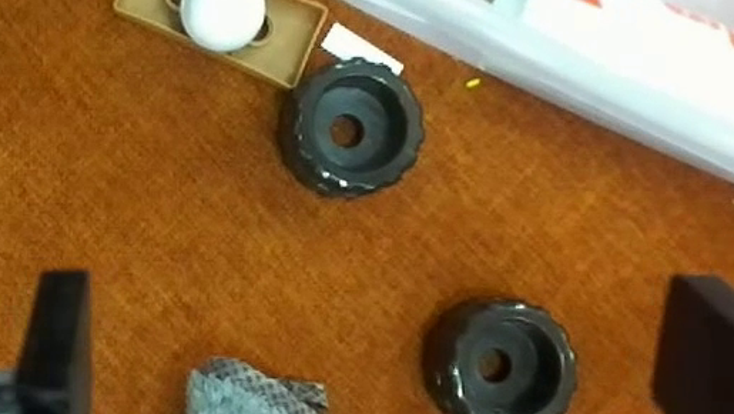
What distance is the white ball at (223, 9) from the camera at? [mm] 427 mm
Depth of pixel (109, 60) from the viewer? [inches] 17.4 in
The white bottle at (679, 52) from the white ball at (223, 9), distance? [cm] 18.6 cm
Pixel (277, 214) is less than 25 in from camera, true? Yes
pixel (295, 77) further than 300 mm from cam Yes
